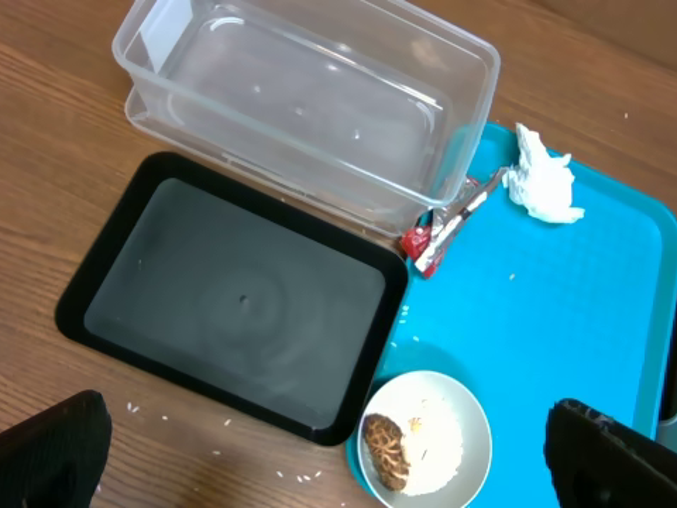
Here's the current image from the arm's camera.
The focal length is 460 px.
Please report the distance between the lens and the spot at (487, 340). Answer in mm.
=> Depth: 472 mm.
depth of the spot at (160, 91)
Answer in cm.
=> About 38.0 cm.
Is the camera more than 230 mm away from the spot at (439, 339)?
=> Yep.
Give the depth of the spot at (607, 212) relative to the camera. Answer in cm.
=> 54.1 cm or so.
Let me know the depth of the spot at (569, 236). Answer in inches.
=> Depth: 20.6 in.
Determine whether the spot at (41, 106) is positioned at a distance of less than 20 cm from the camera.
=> Nope.
